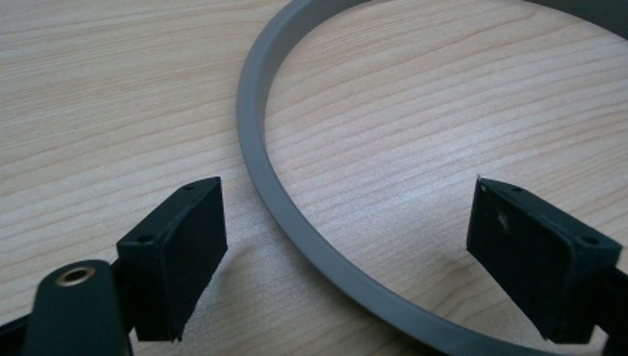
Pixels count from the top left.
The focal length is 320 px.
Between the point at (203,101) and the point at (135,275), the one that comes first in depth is the point at (135,275).
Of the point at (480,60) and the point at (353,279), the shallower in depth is the point at (353,279).
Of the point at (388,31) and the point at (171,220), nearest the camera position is the point at (171,220).
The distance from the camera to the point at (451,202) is 4.6 inches.
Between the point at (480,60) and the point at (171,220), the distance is 6.3 inches.
